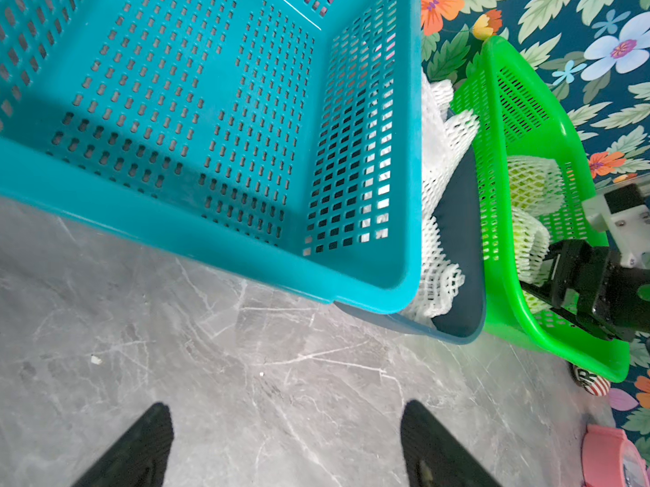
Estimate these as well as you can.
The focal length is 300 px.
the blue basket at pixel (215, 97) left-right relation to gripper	Left
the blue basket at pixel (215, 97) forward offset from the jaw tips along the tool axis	22 centimetres
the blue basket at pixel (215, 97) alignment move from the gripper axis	7 centimetres to the left; 8 centimetres up
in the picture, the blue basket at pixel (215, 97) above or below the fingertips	Above
